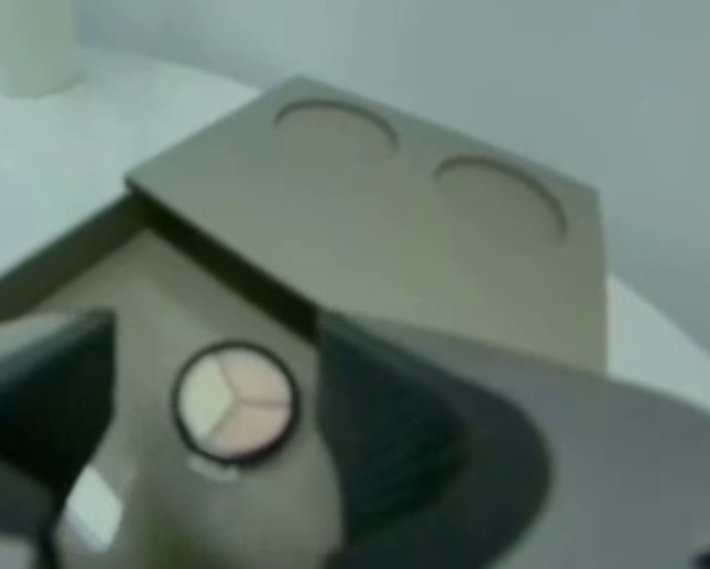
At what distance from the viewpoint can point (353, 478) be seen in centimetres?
11.5

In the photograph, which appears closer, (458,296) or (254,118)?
(458,296)

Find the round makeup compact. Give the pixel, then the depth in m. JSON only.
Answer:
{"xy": [231, 403], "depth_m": 0.158}

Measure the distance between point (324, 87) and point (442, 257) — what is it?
17.3 centimetres

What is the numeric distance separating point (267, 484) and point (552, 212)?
20.6 cm

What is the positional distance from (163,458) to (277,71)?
14.10 inches

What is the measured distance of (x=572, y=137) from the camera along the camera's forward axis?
288 millimetres

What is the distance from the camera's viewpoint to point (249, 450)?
0.490ft

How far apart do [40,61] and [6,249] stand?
213mm

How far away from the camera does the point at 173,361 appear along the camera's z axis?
17.5 cm

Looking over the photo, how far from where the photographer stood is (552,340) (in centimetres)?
18.2

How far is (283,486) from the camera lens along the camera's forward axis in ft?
0.533

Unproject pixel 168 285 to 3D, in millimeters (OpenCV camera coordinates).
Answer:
(-93, 5, 194)

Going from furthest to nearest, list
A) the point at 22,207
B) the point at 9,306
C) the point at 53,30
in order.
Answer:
the point at 53,30, the point at 22,207, the point at 9,306

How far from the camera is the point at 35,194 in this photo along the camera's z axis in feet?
0.662

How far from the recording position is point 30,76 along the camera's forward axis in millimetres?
241

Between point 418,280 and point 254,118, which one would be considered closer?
point 418,280

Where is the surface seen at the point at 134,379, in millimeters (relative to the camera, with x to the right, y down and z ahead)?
(-92, 48, 164)
